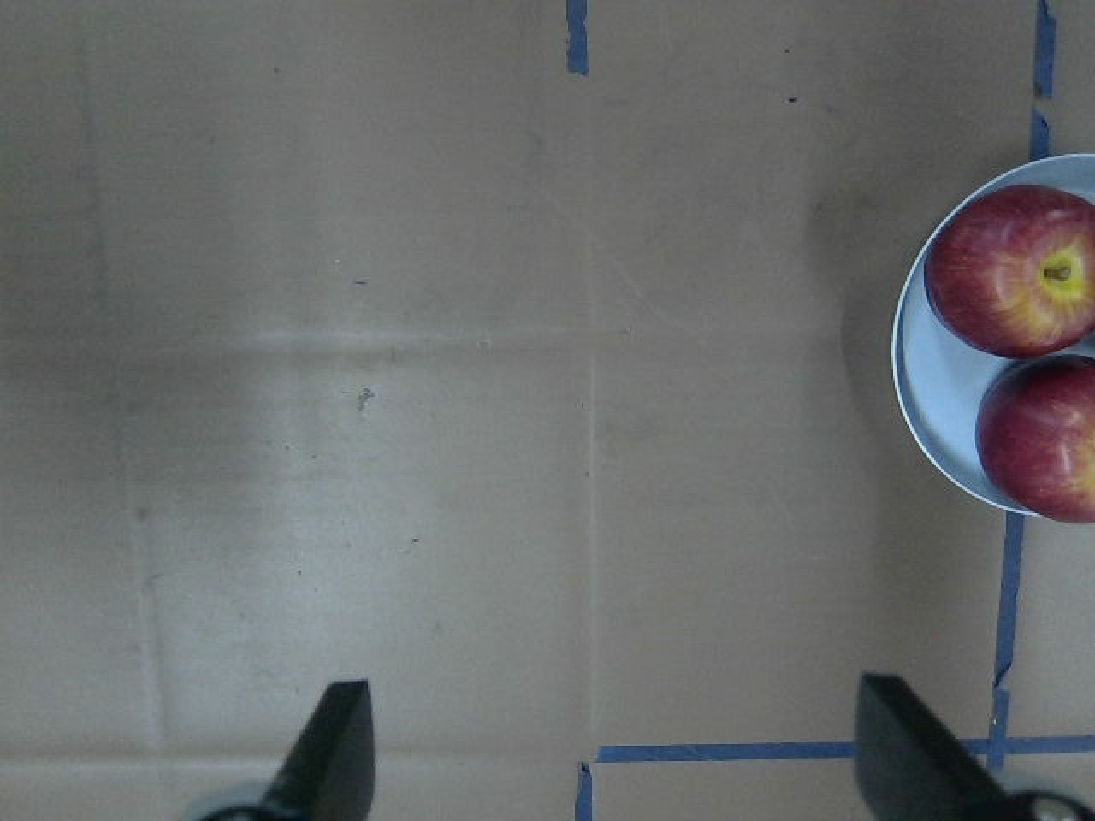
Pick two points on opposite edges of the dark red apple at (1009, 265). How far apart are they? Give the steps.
Physical size ≈ 7.6 cm
Edge pixels: (1009, 187), (1009, 356)
Size in the image = 356 − 187 = 169 px
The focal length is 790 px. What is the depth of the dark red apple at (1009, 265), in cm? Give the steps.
Depth = focal length × physical size ÷ size in the image = 790 × 7.6 ÷ 169 = 35.5 cm
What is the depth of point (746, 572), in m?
0.43
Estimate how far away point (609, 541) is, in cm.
43.3
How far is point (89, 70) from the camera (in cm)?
39.6
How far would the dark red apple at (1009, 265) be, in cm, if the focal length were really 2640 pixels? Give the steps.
Depth = focal length × physical size ÷ size in the image = 2640 × 7.6 ÷ 169 = 118.7 cm
